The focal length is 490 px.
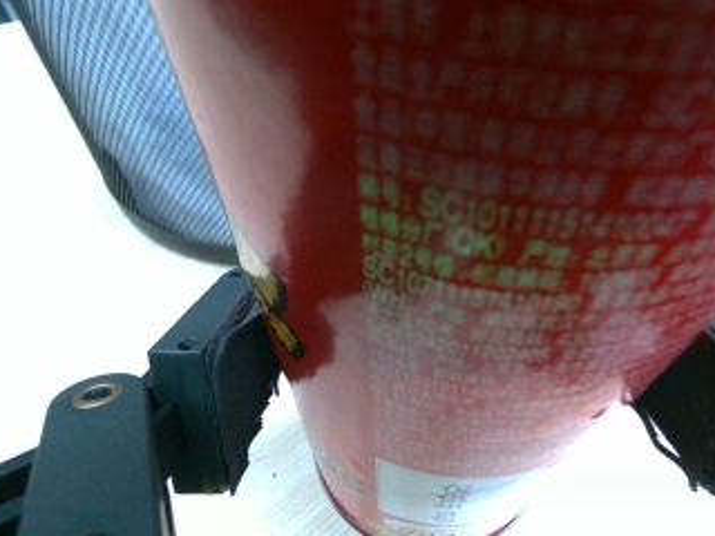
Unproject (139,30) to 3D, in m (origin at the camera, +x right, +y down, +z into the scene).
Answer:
(-0.078, -0.086, 0.182)

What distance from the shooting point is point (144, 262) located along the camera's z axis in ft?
0.889

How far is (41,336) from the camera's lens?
0.241 metres

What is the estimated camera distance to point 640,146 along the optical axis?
0.034 meters

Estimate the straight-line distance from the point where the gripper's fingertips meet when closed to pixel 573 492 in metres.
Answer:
0.141

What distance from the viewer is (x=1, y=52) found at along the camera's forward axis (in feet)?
1.317

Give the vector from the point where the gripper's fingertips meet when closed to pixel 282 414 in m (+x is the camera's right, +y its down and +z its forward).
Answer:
(-0.053, 0.057, 0.107)

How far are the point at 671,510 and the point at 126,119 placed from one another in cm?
28.3

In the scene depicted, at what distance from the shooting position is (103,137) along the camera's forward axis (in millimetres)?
231

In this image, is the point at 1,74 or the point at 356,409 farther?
the point at 1,74

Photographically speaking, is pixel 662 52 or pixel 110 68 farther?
pixel 110 68

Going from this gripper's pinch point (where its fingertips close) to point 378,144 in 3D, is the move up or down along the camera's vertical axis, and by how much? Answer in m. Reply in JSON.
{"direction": "up", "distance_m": 0.017}

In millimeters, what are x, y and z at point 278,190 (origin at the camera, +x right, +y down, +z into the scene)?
(-8, -7, 48)

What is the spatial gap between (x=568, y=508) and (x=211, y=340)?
184 mm

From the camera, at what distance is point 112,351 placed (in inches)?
9.31

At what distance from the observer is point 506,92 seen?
0.109 feet

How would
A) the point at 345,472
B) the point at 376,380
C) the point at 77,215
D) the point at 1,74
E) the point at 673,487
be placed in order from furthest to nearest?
the point at 1,74
the point at 77,215
the point at 673,487
the point at 345,472
the point at 376,380

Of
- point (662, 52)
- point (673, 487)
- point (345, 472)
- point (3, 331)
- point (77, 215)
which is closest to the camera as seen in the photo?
point (662, 52)

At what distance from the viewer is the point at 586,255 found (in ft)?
0.138

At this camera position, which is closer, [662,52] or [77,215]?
[662,52]

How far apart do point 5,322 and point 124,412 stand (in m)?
0.224

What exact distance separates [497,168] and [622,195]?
0.42 inches

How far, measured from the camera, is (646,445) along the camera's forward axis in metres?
0.207

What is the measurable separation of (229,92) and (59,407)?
0.165ft

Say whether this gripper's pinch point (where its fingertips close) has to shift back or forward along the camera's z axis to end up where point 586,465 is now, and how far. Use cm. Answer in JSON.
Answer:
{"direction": "forward", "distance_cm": 9.1}

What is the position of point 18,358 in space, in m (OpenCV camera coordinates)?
(-0.152, 0.041, 0.233)
